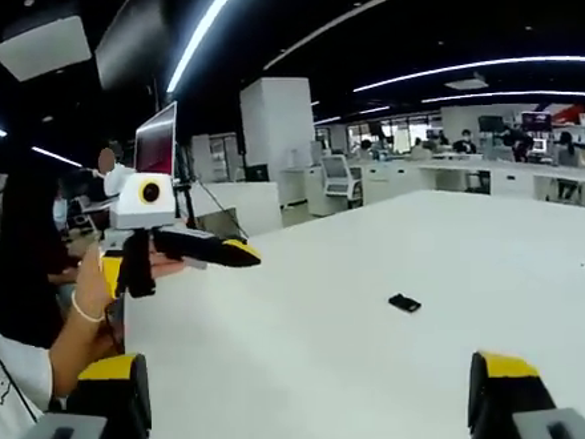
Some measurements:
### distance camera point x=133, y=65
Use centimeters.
72.4 centimeters

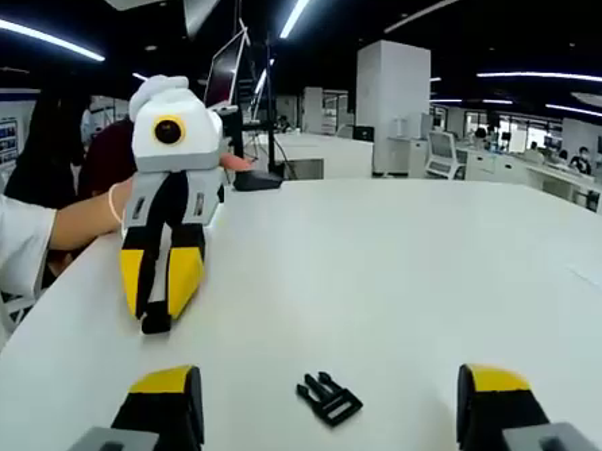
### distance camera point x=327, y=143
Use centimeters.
205.8 centimeters

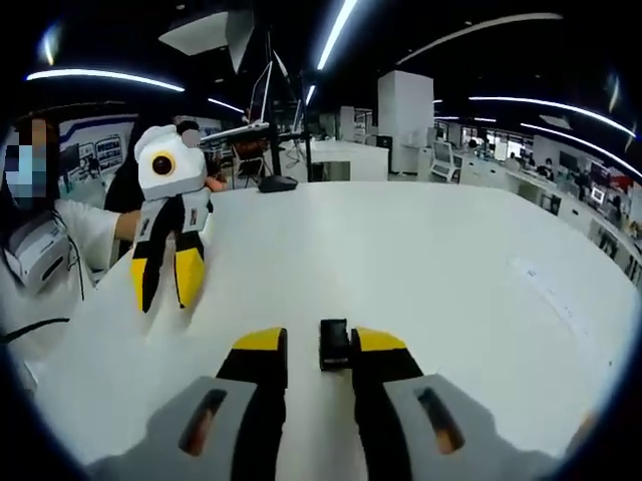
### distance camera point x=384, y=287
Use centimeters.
18.3 centimeters

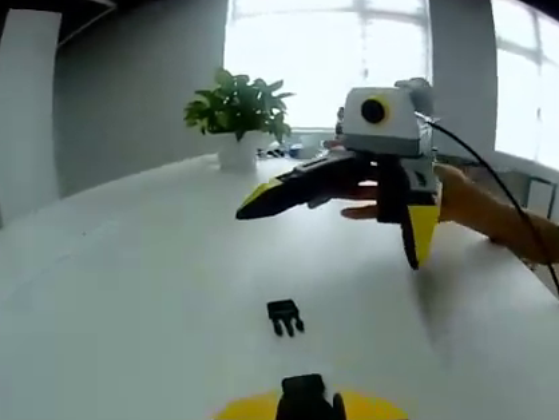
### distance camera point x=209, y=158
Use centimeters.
144.6 centimeters

